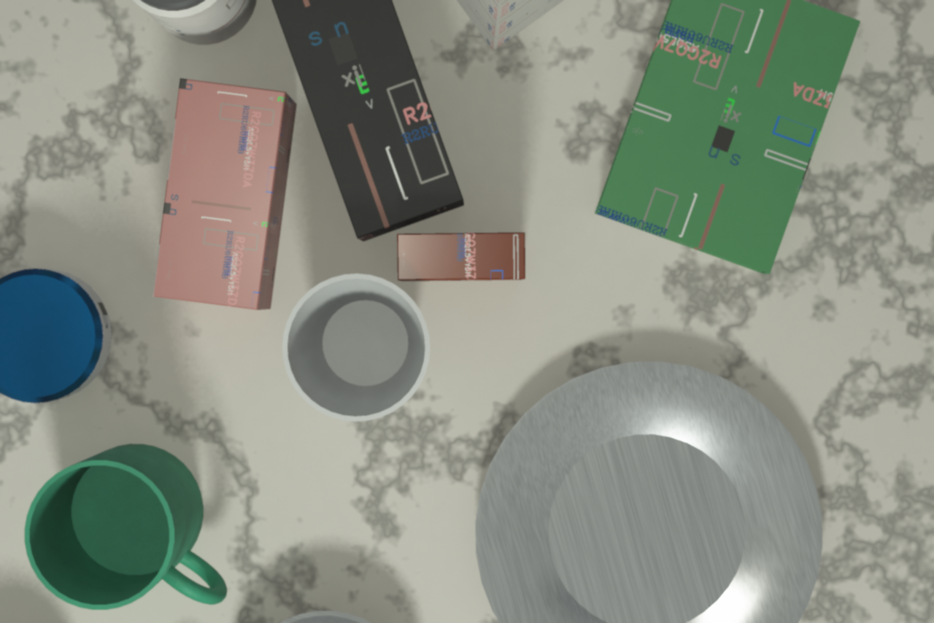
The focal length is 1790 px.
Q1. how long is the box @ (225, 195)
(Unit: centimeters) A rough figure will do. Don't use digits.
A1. Thirteen centimetres.

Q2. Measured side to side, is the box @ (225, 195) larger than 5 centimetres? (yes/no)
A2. Yes.

